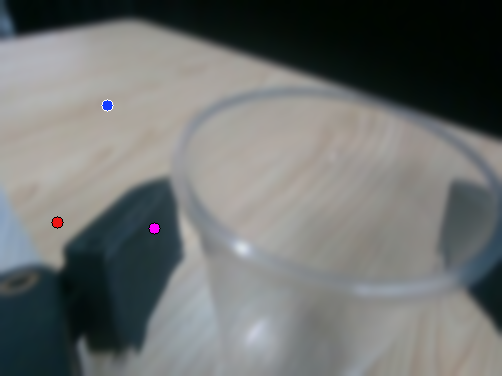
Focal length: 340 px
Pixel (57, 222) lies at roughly 18.1 centimeters from the camera.
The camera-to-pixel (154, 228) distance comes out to 8.2 centimeters.
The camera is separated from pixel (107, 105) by 28.2 centimeters.
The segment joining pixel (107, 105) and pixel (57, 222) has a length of 13.2 centimeters.
